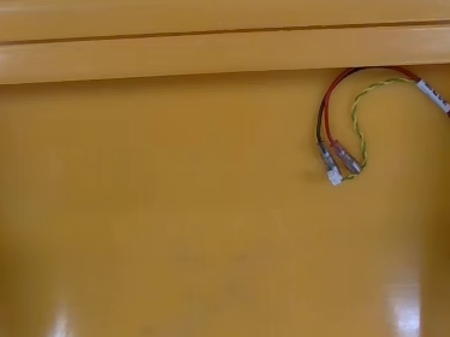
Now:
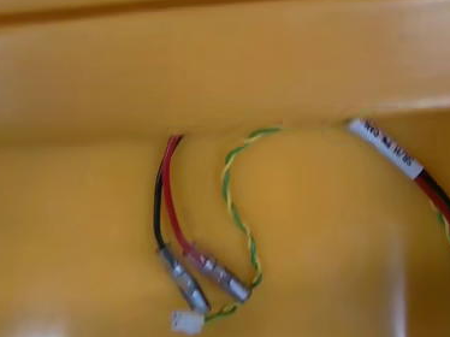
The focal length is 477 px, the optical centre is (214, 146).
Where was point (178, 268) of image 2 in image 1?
[327, 154]
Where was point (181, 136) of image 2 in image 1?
[336, 85]
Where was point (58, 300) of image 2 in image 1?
[260, 170]
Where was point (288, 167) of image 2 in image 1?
[385, 104]
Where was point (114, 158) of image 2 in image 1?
[302, 94]
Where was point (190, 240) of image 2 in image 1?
[334, 139]
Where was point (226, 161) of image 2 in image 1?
[355, 100]
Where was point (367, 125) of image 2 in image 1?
[426, 84]
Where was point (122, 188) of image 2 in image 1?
[303, 110]
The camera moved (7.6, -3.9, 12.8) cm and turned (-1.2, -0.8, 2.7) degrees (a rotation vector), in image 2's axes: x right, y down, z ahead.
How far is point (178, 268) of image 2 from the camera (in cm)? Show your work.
Same point in image 1: (327, 154)
Lens distortion: small
Corrected for the turn = (327, 154) rotated by (1.2, 0.8, -2.7) degrees = (334, 139)
Parallax in x = 334 - 178 = 156 px
Pixels from centre = 334 - 214 = 120 px
Depth = (focal length * move right - pixels from centre * move ahead) / parallax = (477 * 7.6 - 120 * 12.8) / 156 = (3625.2 - 1536) / 156 = 2089.2 / 156 = 13.4 cm
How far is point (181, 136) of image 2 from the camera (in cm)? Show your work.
Same point in image 1: (336, 85)
Lens distortion: small
Corrected for the turn = (336, 85) rotated by (1.2, 0.8, -2.7) degrees = (340, 69)
Parallax in x = 340 - 181 = 159 px
Pixels from centre = 340 - 214 = 126 px
Depth = (focal length * move right - pixels from centre * move ahead) / parallax = (477 * 7.6 - 126 * 12.8) / 159 = (3625.2 - 1612.8) / 159 = 2012.4 / 159 = 12.7 cm
